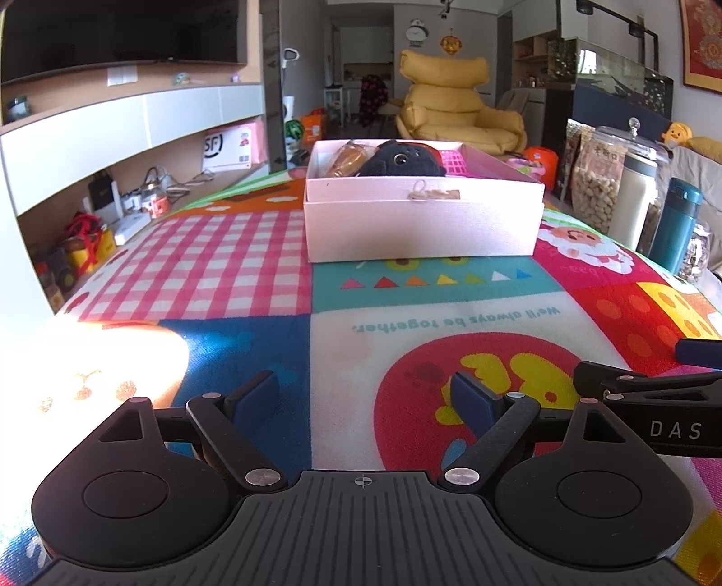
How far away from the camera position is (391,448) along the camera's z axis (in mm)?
132

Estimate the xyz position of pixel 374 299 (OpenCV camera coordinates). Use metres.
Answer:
(0.009, 0.001, 0.222)

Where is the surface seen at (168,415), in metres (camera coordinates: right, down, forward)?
(-0.056, 0.034, 0.082)

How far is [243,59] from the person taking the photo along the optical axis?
1.527 metres

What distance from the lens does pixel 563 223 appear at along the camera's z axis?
1.126ft

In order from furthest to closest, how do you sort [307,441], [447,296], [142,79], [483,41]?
[483,41] → [142,79] → [447,296] → [307,441]

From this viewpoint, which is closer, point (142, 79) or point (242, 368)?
point (242, 368)

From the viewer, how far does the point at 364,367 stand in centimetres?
17.2

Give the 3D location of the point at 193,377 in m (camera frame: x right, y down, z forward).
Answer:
(-0.090, 0.042, 0.163)

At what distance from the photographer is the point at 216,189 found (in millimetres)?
1412

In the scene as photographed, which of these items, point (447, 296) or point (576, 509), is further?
point (447, 296)

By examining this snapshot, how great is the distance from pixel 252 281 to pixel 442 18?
213.94 inches

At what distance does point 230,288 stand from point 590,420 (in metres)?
0.228

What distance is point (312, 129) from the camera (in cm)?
360.4

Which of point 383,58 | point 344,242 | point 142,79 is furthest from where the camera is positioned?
point 383,58

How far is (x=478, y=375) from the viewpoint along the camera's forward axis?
0.165 meters

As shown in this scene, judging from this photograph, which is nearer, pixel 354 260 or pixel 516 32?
pixel 354 260

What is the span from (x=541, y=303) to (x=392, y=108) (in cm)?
381.6

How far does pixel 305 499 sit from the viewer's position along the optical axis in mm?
54

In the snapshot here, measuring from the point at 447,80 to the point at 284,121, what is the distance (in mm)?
1195

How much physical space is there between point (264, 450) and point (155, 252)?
0.239m

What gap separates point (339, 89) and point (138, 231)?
4514mm

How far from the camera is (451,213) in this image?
0.245m
